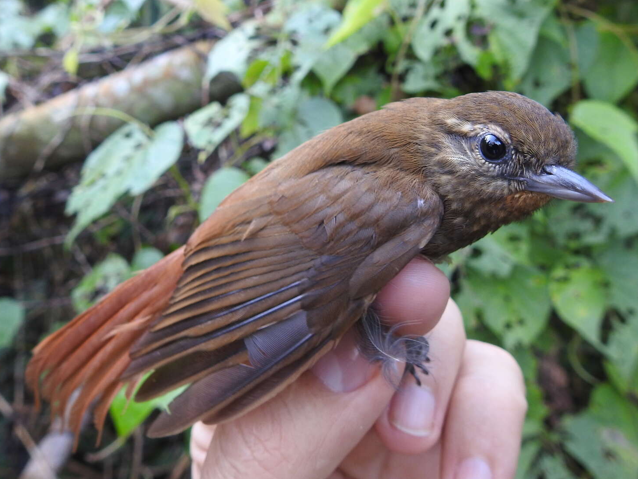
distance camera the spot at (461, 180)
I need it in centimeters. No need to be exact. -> 14
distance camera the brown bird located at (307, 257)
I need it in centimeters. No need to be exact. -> 13
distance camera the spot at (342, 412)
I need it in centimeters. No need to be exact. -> 13
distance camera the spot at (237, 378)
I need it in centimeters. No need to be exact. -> 12
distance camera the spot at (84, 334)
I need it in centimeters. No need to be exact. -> 15
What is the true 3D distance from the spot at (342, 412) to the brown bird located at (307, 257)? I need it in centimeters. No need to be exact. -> 4
